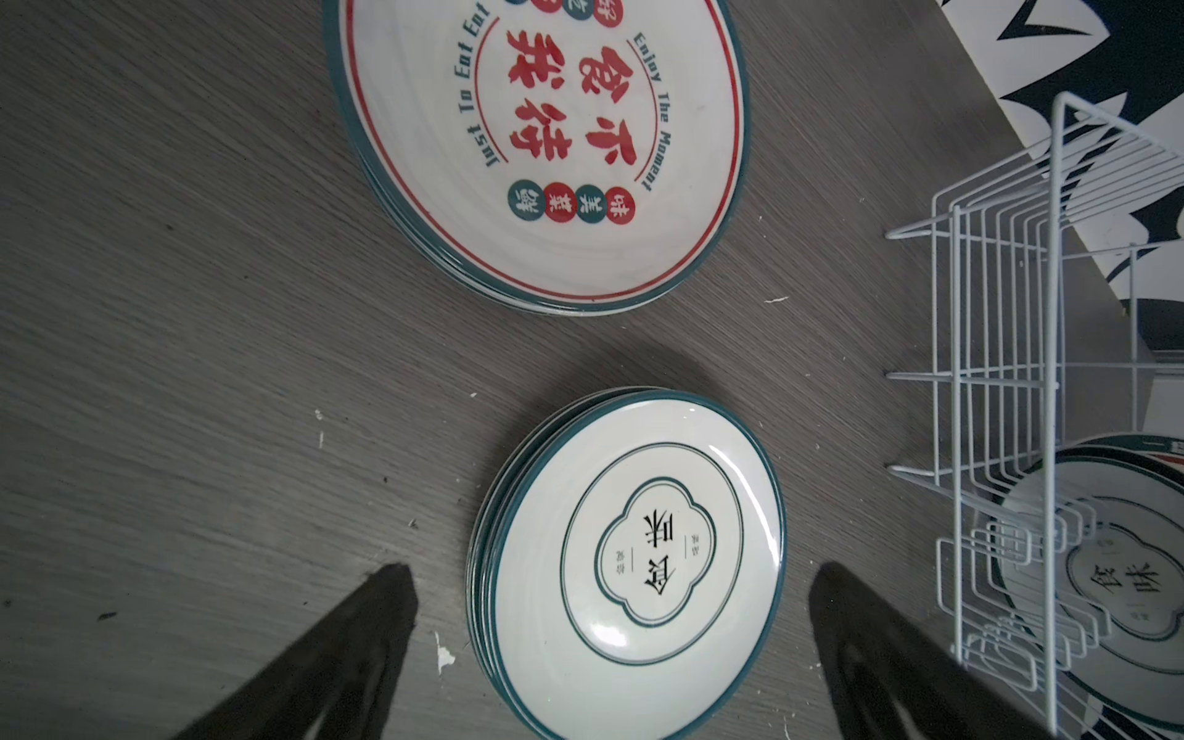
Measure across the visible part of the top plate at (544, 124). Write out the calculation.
True size ≈ 18.4 cm
Edges: (362, 156), (744, 156)
Size in pixels = 744 - 362 = 382 px
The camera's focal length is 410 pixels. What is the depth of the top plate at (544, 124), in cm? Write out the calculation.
Depth = focal length · true size / size in pixels = 410 · 18.4 / 382 = 19.7 cm
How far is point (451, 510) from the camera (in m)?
0.21
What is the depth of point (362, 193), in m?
0.20
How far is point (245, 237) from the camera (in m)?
0.18
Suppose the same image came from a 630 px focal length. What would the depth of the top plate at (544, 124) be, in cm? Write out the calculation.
Depth = focal length · true size / size in pixels = 630 · 18.4 / 382 = 30.3 cm
